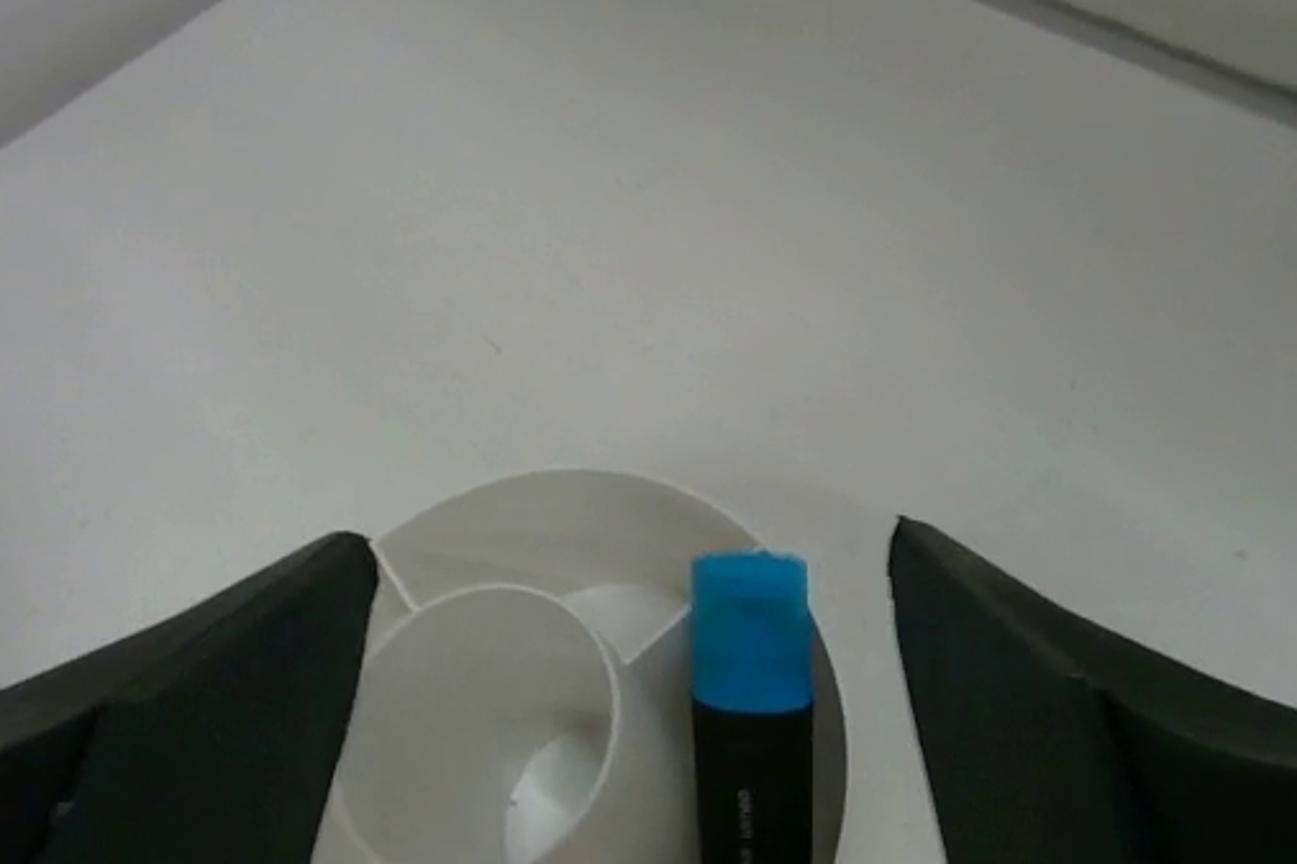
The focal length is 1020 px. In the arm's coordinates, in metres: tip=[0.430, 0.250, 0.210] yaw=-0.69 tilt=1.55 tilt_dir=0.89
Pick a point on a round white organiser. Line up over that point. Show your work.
Round white organiser: at (511, 816)
Spot straight below the gripper: (736, 768)
Error right in the image ≈ -0.073 m
Error up in the image ≈ 0.012 m (as if seen from straight overhead; perspective puts the point's pixel below the landing spot)
Image right, in the arm's axes = (cos(yaw), sin(yaw)) = (cos(-0.69), sin(-0.69)) = (0.771, -0.637)
Image up, in the arm's axes = (-sin(yaw), cos(yaw)) = (0.637, 0.771)
Move = error right · image right + error up · image up = -0.073 · (0.771, -0.637) + 0.012 · (0.637, 0.771) = (-0.049, 0.056) m
New position = tip + move = (0.430, 0.250) + (-0.049, 0.056) = (0.381, 0.306) m
Distance to move = √((-0.049)² + 0.056²) = 0.074 m
Lined up already (within 0.02 m)? 0.074 ≥ 0.02, so no
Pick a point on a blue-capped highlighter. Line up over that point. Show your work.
Blue-capped highlighter: at (749, 598)
Spot straight below the gripper: (736, 768)
Error right in the image ≈ 0.008 m
Error up in the image ≈ 0.028 m
Image right, in the arm's axes = (cos(yaw), sin(yaw)) = (cos(-0.69), sin(-0.69)) = (0.771, -0.637)
Image up, in the arm's axes = (-sin(yaw), cos(yaw)) = (0.637, 0.771)
Move = error right · image right + error up · image up = 0.008 · (0.771, -0.637) + 0.028 · (0.637, 0.771) = (0.024, 0.016) m
New position = tip + move = (0.430, 0.250) + (0.024, 0.016) = (0.454, 0.266) m
Distance to move = √(0.024² + 0.016²) = 0.029 m
Lined up already (within 0.02 m)? 0.029 ≥ 0.02, so no
